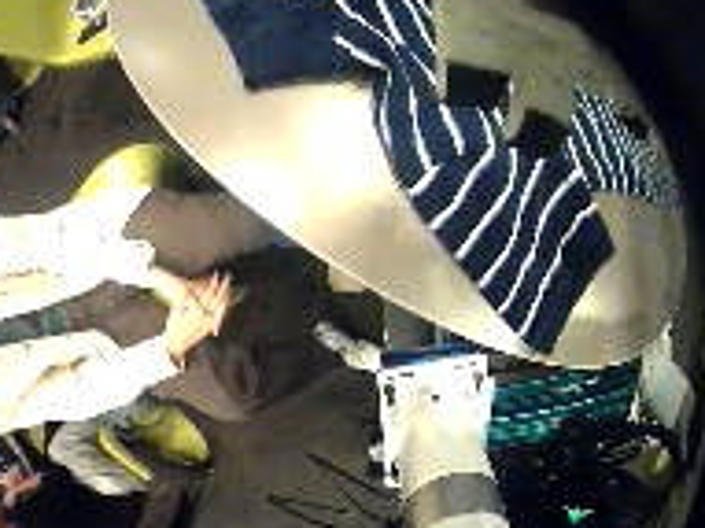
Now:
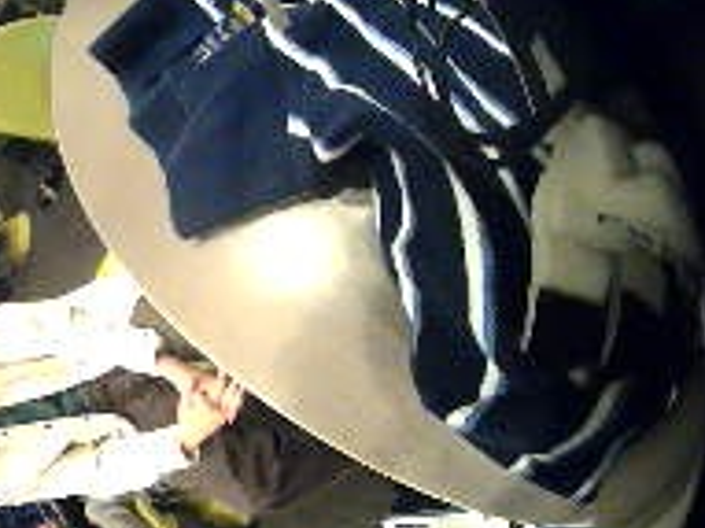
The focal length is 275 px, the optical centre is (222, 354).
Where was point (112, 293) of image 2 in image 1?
[106, 204]
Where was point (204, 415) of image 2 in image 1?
[194, 321]
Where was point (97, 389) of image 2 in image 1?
[79, 309]
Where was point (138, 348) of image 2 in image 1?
[129, 260]
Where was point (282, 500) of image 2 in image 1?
[263, 403]
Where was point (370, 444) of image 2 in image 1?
[387, 278]
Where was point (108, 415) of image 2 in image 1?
[90, 333]
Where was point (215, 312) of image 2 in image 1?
[281, 184]
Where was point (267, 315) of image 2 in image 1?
[323, 187]
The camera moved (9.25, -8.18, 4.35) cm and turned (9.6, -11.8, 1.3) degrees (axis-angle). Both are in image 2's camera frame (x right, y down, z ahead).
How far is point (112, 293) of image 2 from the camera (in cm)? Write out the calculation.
Match in image 1: (106, 204)
Lens distortion: too large to triangulate
Depth ≈ 56.5 cm
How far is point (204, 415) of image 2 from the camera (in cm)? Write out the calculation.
Match in image 1: (194, 321)
Lens distortion: small
Corrected for the turn = (194, 321) rotated by (-9.6, 11.8, -1.3) degrees = (251, 367)
Disparity in y = 367 - 415 = -48 px
Pixels from centre = 367 - 354 = 13 px
Depth = (focal length * move down - pixels from centre * move ahead) / disparity = (275 * (-8.18) - 13 * 4.35) / (-48) = (-2249.5 - 56.55) / (-48) = -2306.05 / (-48) = 48.0 cm
